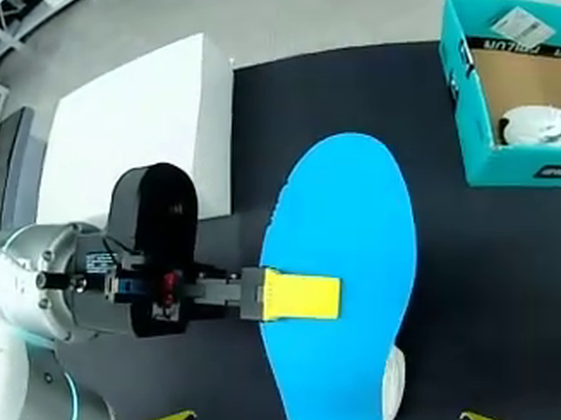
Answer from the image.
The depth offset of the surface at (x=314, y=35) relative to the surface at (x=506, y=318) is 118.2 cm.
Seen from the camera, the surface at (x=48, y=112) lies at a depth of 218.8 cm.
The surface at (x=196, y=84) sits 53.9 cm from the camera.
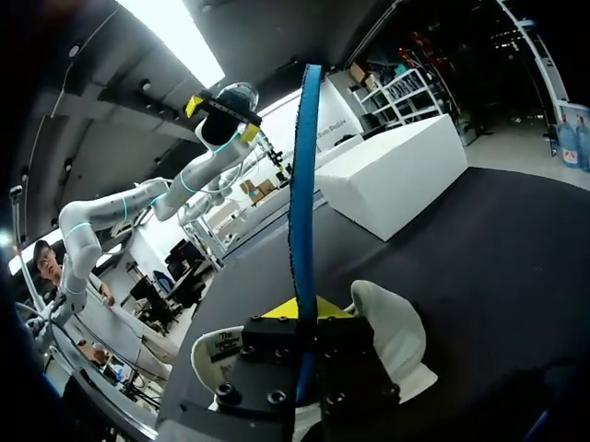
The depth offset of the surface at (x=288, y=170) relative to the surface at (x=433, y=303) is 361.3 cm.
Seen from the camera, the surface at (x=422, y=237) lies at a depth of 28.5 cm.
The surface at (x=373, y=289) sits 10.9 cm from the camera.
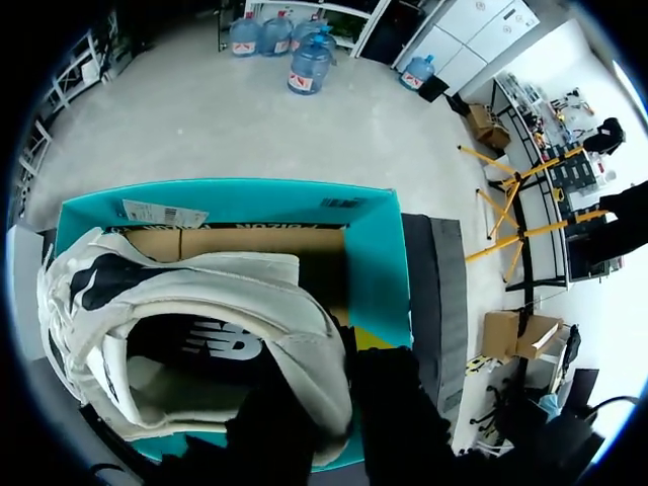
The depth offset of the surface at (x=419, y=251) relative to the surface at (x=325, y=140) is -86.1 cm.
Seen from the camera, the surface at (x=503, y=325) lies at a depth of 128.1 cm.
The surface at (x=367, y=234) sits 25.3 cm from the camera.
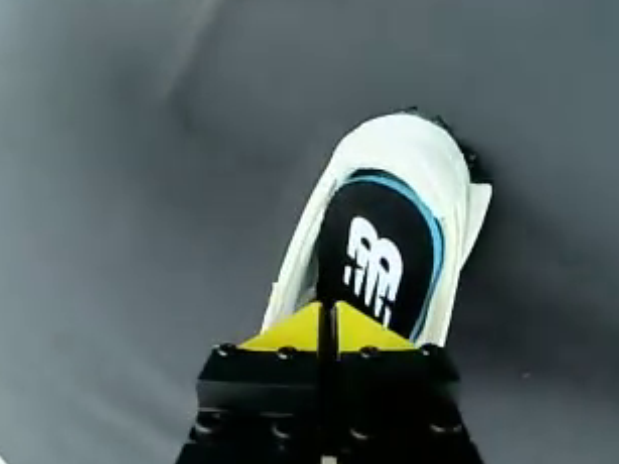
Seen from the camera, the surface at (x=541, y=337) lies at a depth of 23.4 cm.
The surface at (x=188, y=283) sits 30.5 cm from the camera.
